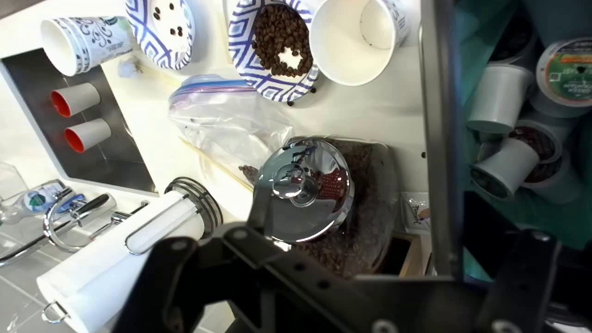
What's the depth of the spot at pixel column 452, row 224 in this frame? Round it. Reply in plain English.
Answer: Looking through the camera, the spot at pixel column 452, row 224 is about 5 inches away.
camera to the spot at pixel column 164, row 111 distance pls
Round it. Reply in plain English.
Answer: The spot at pixel column 164, row 111 sits 28 inches from the camera.
I'd like to know the distance between the spot at pixel column 36, row 237 and the spot at pixel column 452, row 224. Round it. Reply in plain English.
Answer: The direct distance between the spot at pixel column 36, row 237 and the spot at pixel column 452, row 224 works out to 46 inches.
Which is farther from the spot the photo was taken from, the spot at pixel column 114, row 221 or the spot at pixel column 499, row 76? Reply in plain English.
Answer: Ranking the spot at pixel column 114, row 221 and the spot at pixel column 499, row 76 by depth, the farther comes out as the spot at pixel column 114, row 221.
